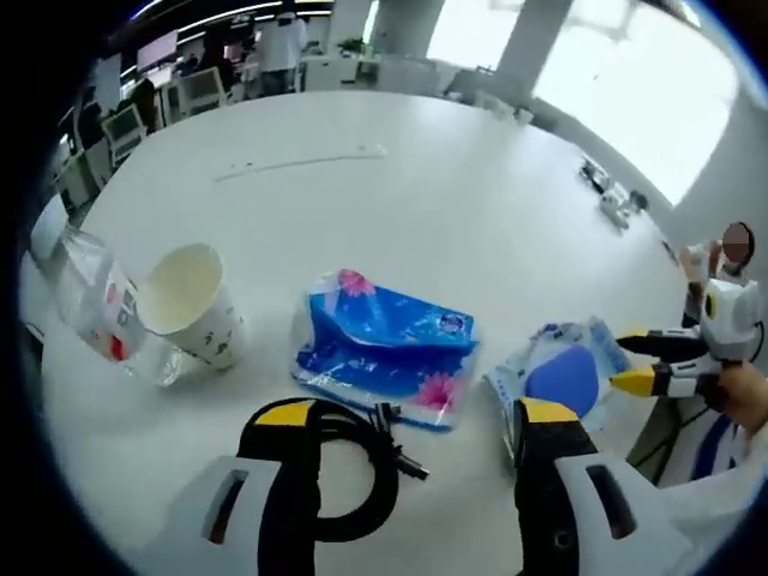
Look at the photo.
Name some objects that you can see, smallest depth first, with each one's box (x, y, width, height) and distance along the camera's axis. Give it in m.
- black coiled cable: [239, 397, 189, 145], 0.158 m
- blue and white packet: [292, 270, 187, 161], 0.178 m
- blue and white packet: [484, 317, 147, 115], 0.200 m
- blue plastic packet: [484, 317, 147, 114], 0.223 m

